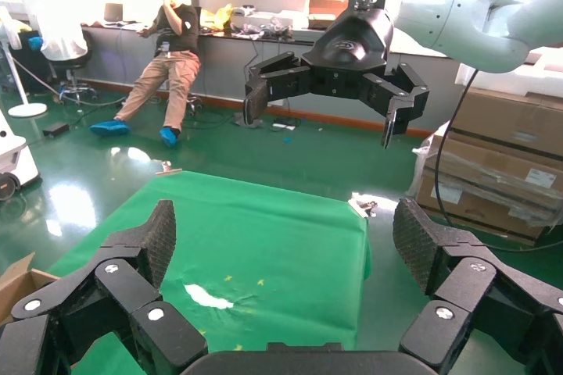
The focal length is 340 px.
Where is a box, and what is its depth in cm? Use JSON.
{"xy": [536, 125], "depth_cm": 156.3}
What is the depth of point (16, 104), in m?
3.460
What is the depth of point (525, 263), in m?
1.674
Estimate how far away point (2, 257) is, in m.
1.718
